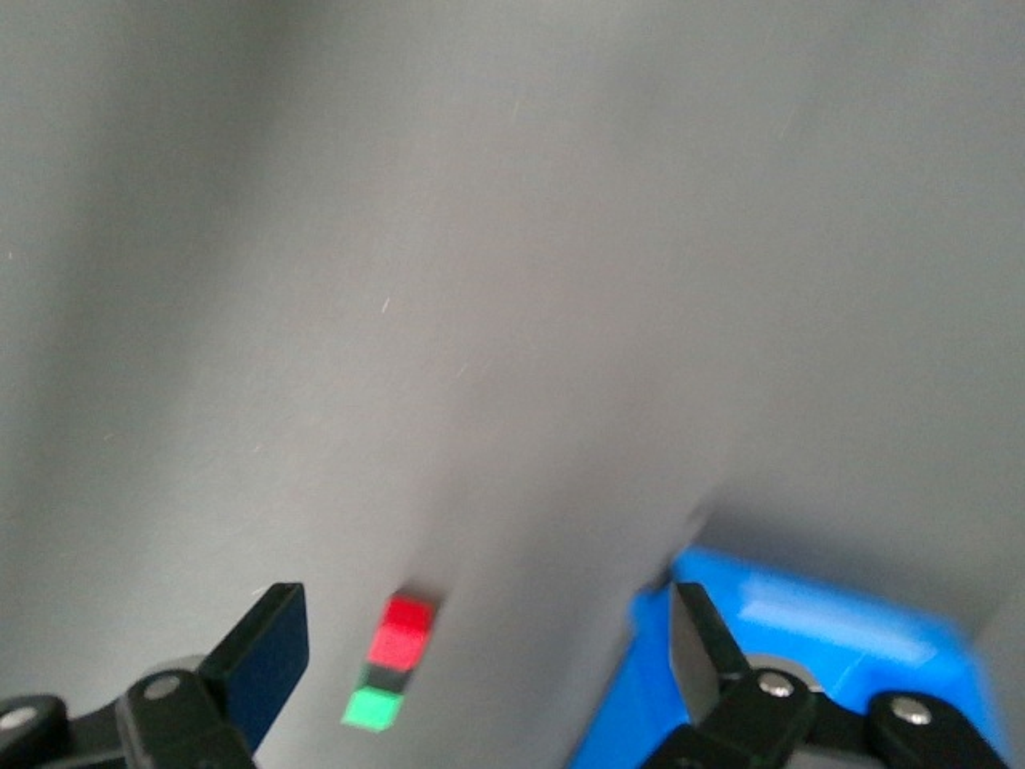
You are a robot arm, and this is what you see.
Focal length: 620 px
the small matte green cube @ x=372, y=712 grip opening: 0.041 metres
breadth of the red cube @ x=404, y=632: 0.041 metres
